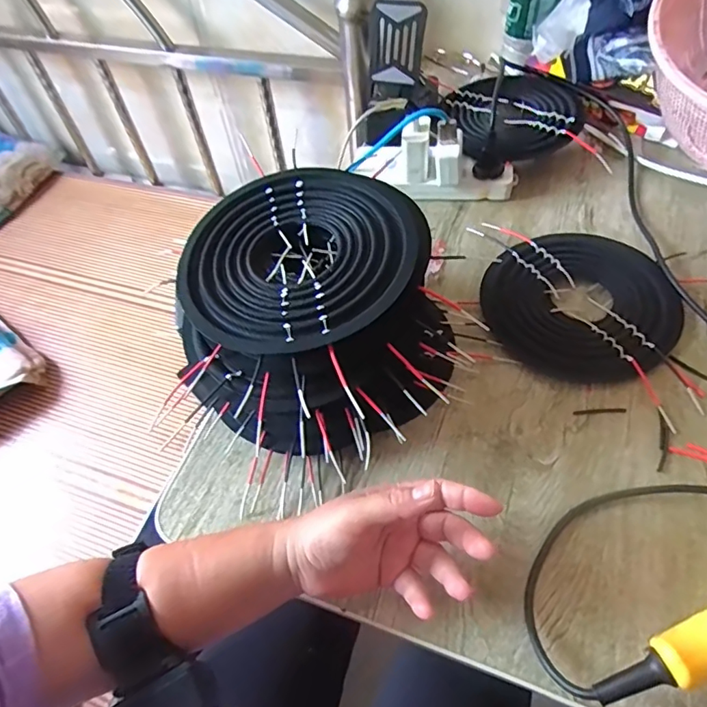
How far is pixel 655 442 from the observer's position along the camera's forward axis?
1.416ft

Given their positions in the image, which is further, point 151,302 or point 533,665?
point 151,302

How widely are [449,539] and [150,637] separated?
195mm

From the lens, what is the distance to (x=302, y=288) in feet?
1.242

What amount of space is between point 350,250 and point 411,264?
0.157 feet

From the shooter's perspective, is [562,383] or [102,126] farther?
[102,126]

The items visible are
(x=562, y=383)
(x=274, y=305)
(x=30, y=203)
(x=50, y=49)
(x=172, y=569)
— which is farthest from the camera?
(x=30, y=203)

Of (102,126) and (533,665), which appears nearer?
(533,665)

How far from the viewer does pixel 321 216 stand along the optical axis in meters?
0.412

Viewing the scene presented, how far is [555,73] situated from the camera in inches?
26.81

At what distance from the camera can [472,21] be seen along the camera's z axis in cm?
76.6

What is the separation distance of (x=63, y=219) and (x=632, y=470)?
3.891 feet

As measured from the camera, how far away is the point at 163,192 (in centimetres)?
119.3

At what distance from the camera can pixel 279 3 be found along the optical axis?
85.3 cm

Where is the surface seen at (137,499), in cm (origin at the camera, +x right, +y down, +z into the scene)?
(-33.0, 22.2, 78.9)

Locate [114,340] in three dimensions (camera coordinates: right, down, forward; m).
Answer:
(-0.461, -0.024, 0.999)

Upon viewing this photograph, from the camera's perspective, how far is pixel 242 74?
1.017m

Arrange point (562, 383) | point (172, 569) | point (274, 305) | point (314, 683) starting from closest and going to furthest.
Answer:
1. point (172, 569)
2. point (274, 305)
3. point (562, 383)
4. point (314, 683)

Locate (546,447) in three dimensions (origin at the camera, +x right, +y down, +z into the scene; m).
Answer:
(0.164, 0.080, 0.439)

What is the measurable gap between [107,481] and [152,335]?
29.7 cm

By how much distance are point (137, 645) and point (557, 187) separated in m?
0.616

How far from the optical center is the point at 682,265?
1.747 feet

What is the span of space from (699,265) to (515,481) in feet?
1.034
